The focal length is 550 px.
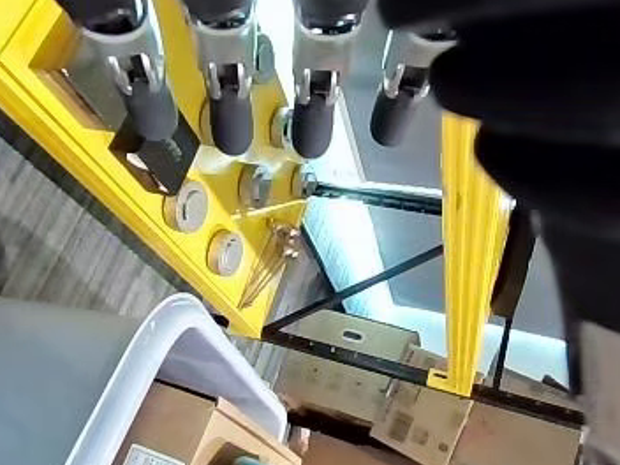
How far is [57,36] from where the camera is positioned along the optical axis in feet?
2.031

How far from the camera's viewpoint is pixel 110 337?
0.475 m

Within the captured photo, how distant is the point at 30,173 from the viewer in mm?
847

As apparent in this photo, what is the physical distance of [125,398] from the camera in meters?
0.423

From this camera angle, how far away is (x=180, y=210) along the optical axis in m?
0.858

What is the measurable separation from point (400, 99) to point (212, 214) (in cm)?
81.2

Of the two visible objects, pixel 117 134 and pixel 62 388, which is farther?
pixel 117 134

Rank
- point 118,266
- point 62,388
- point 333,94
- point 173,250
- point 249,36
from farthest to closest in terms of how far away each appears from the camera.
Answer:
1. point 118,266
2. point 173,250
3. point 62,388
4. point 333,94
5. point 249,36

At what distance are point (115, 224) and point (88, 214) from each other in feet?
0.240

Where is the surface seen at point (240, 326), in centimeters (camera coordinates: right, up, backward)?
(-15.3, -21.1, -120.0)

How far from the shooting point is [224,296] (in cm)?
106.8

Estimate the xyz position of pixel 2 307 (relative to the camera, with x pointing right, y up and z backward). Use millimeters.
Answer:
(-311, -76, -538)

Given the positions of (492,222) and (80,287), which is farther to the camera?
(80,287)

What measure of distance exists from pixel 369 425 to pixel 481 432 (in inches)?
14.23

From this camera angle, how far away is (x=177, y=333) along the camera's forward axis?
472 mm

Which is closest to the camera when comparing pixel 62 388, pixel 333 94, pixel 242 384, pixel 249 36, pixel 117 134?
pixel 249 36

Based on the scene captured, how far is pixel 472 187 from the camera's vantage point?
0.437m

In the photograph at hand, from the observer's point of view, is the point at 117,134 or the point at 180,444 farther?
the point at 117,134

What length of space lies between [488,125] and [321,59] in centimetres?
8.9

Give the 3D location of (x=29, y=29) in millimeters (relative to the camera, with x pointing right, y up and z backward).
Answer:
(-299, 216, -588)

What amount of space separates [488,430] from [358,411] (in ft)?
1.344

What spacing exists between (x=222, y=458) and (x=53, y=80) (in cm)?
44.8

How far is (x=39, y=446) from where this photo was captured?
0.429 m
